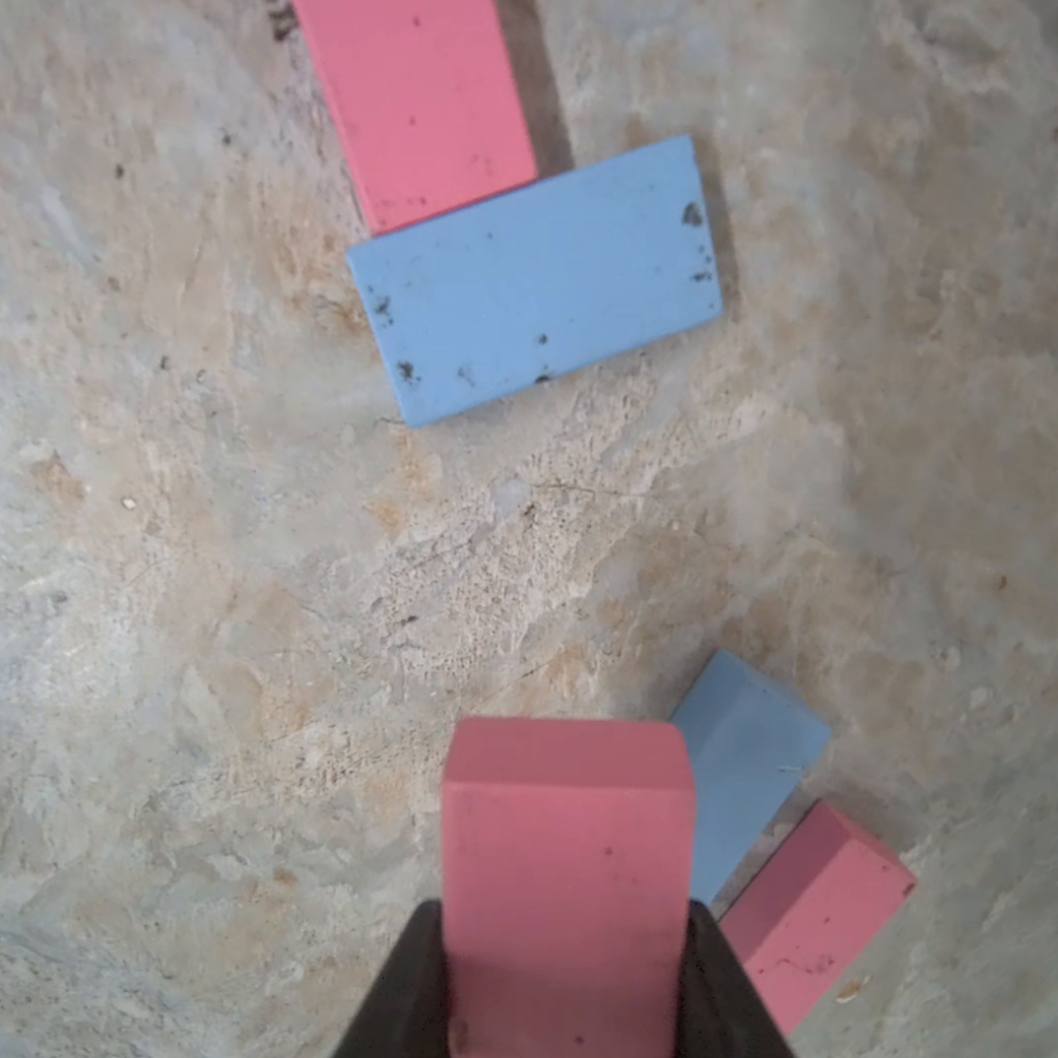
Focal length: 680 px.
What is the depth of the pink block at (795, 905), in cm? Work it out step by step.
Physical size ≈ 3.3 cm
Edge pixels: (758, 873), (856, 957)
Apparent size = √((856 − 758)² + (957 − 873)²) = 129 px
Depth = focal length × physical size ÷ apparent size = 680 × 3.3 ÷ 129 = 17.4 cm
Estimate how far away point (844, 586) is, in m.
0.166
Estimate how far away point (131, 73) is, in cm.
11.1
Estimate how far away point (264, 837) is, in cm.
15.5
